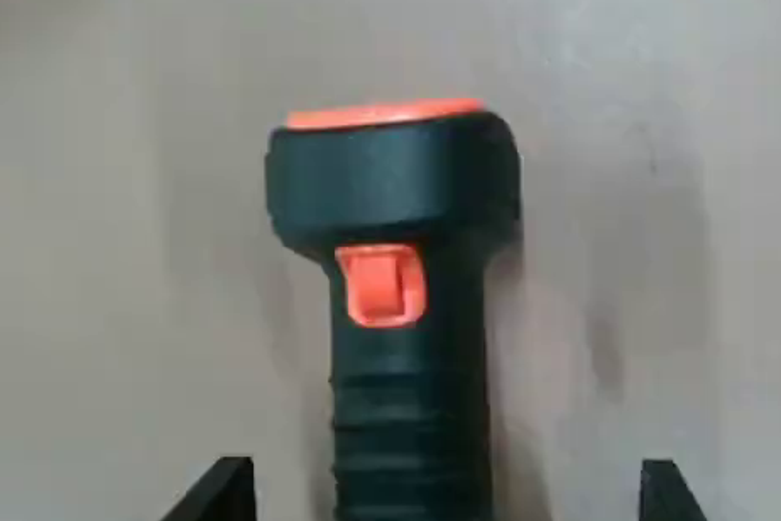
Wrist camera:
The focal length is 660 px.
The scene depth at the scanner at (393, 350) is 5.0 inches.
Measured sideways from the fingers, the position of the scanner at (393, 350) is 0.4 inches left.
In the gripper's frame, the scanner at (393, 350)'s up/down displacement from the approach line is 1.4 inches up.
